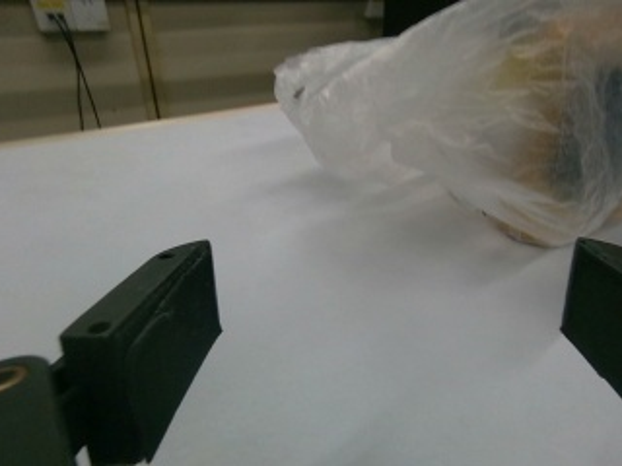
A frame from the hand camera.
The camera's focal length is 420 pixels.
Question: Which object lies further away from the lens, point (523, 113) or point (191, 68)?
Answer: Point (191, 68) sits farther back.

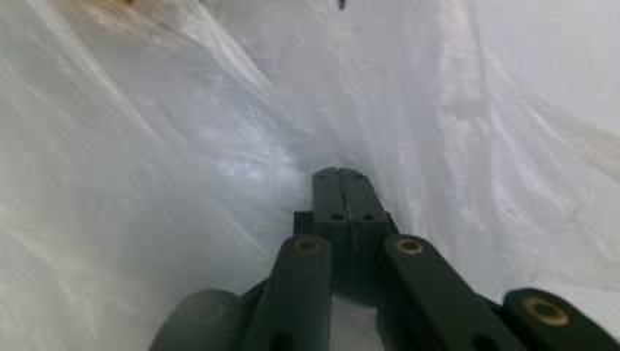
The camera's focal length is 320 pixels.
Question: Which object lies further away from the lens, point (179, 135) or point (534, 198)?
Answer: Point (534, 198) sits farther back.

